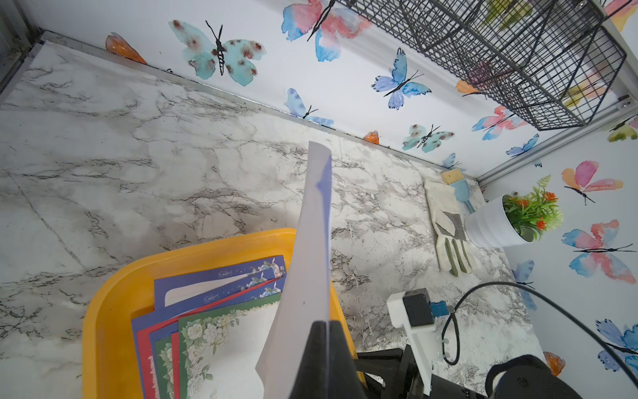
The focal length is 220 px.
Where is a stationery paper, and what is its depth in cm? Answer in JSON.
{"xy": [222, 335], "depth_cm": 29.1}
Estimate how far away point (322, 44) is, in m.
0.403
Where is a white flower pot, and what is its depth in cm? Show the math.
Location: (490, 231)
Edges: (473, 243), (509, 222)
Span in the image = √((509 - 473)² + (243 - 222)²) = 42 px
Real span ≈ 10.8 cm
Depth = focal length · real span / span in the image = 220 · 10.8 / 42 = 56.6 cm
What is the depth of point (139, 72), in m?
0.382
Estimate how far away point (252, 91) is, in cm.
47.0
